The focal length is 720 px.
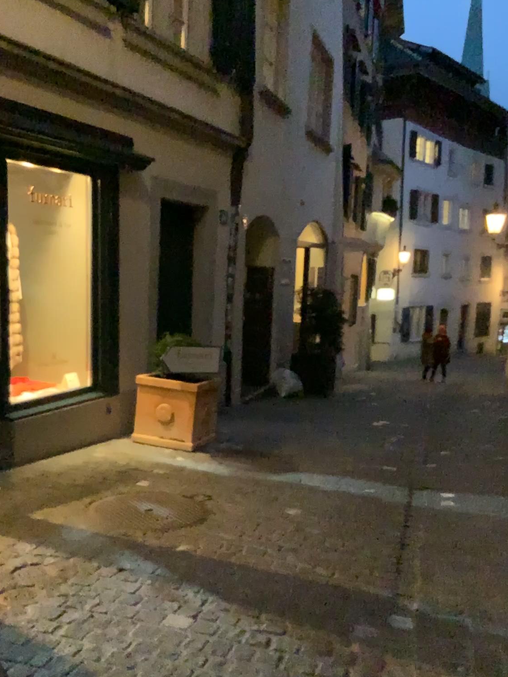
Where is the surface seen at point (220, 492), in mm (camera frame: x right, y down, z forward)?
(-214, 992, 4609)

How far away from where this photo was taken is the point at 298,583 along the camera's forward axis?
325 centimetres

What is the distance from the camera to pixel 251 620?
2863 millimetres

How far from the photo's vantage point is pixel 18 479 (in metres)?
4.55

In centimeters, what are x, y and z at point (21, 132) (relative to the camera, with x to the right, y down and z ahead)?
(-149, -133, 472)

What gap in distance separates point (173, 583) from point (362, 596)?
0.84 metres

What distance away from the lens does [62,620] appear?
8.93ft

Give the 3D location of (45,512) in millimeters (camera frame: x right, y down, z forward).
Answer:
(-1146, 960, 3958)

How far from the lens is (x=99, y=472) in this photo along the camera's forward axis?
4837 mm

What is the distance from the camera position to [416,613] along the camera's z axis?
301cm

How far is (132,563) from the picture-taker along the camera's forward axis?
3.35 m

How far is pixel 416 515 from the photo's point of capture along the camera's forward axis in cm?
436

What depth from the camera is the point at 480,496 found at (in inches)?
190
